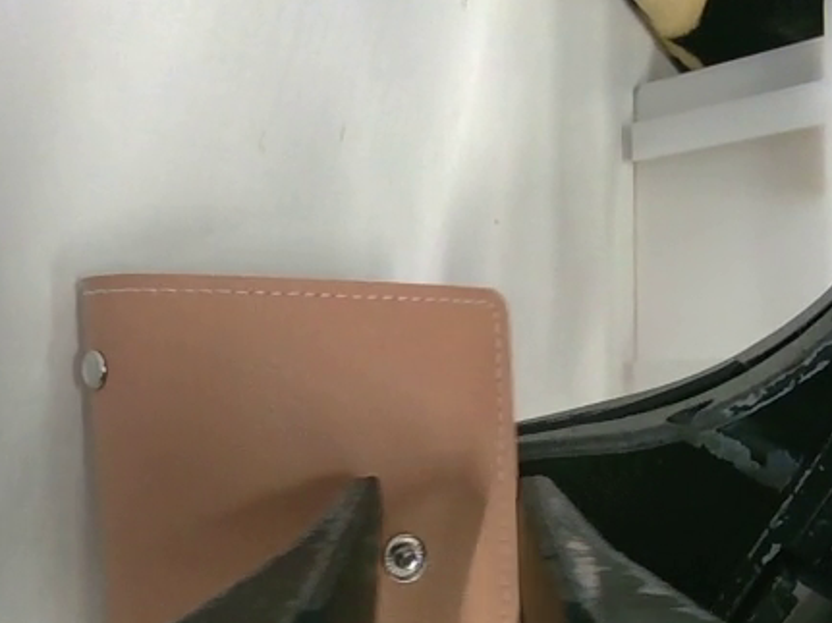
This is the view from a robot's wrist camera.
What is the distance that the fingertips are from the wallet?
around 36 millimeters

